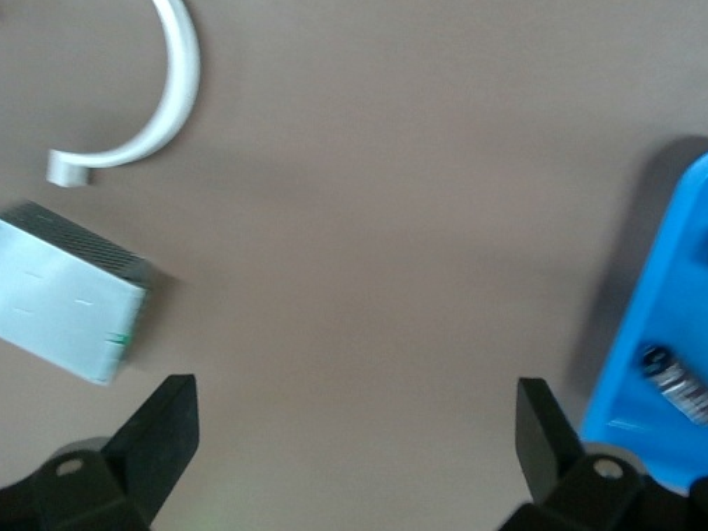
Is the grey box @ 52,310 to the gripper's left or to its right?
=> For the grey box @ 52,310, it's left.
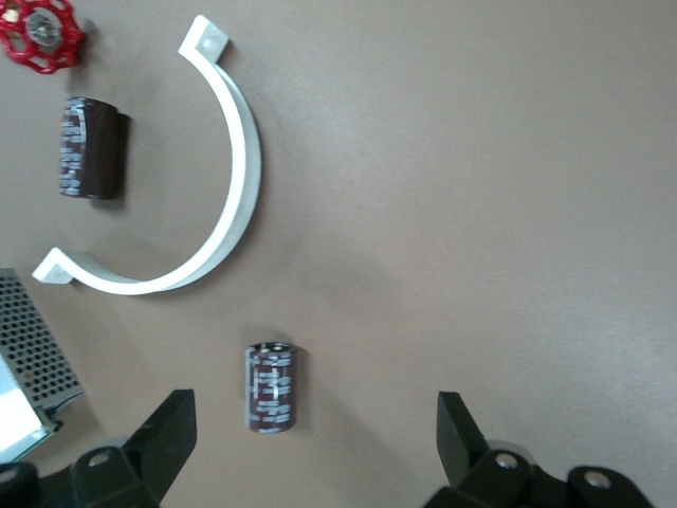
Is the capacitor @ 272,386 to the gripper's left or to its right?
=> For the capacitor @ 272,386, it's left.
